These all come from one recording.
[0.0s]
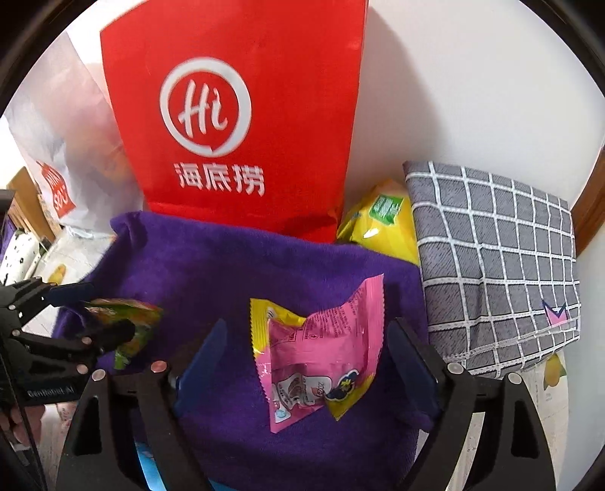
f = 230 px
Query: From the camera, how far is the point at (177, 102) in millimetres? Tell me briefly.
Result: Looks like 128 millimeters.
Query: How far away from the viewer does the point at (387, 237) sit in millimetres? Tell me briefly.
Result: The point at (387, 237) sits about 213 millimeters away.
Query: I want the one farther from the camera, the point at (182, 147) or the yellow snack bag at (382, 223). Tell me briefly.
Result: The yellow snack bag at (382, 223).
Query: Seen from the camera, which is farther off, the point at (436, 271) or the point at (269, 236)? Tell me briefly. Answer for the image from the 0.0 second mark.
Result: The point at (269, 236) lies farther out.
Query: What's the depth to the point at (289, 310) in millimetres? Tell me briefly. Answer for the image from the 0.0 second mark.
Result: It's about 200 millimeters away.
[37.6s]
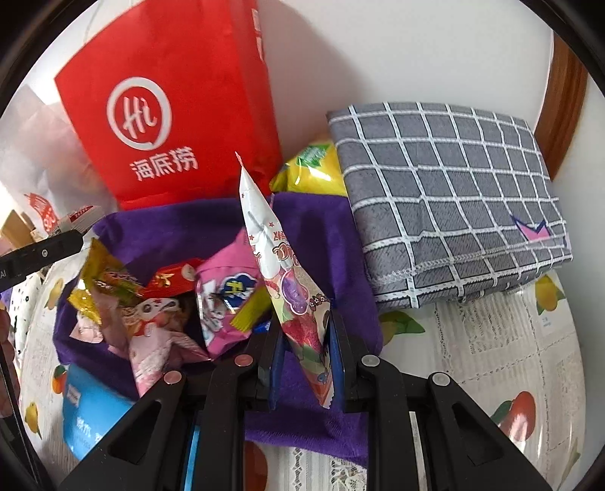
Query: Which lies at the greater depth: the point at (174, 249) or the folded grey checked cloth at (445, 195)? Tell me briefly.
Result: That would be the point at (174, 249).
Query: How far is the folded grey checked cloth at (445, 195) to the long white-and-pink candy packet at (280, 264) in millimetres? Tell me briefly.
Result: roughly 192 millimeters
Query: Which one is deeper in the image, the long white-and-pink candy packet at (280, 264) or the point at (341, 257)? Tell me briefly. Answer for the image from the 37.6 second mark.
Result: My answer is the point at (341, 257).
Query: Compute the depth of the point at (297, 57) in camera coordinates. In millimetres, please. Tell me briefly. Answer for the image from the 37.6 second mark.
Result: That's 200 millimeters.
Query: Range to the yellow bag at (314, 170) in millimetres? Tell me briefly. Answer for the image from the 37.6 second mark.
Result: It's 229 millimeters away.
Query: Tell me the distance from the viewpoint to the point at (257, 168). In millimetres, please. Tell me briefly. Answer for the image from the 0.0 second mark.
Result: 171 millimeters, roughly.
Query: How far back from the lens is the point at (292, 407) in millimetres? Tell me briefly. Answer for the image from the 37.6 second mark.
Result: I'd estimate 137 millimeters.
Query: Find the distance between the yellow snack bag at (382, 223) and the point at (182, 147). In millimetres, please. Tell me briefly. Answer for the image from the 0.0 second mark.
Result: Roughly 197 millimeters in a straight line.
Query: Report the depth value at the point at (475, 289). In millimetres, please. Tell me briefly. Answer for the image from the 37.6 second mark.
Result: I'd say 154 millimeters.
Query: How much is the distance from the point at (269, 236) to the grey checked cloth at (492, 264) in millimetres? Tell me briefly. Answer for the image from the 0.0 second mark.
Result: 232 millimeters
